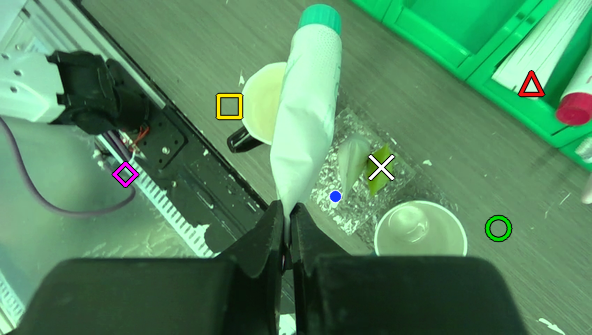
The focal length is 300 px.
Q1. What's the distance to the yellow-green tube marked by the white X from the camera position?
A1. 253mm

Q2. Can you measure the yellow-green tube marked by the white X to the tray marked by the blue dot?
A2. 85mm

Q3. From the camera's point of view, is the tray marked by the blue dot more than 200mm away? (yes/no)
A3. yes

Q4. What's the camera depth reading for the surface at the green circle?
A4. 361mm

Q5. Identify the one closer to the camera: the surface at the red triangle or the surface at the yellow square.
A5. the surface at the red triangle

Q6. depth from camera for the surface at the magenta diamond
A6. 492mm

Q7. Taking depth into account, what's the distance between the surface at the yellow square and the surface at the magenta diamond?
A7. 212mm

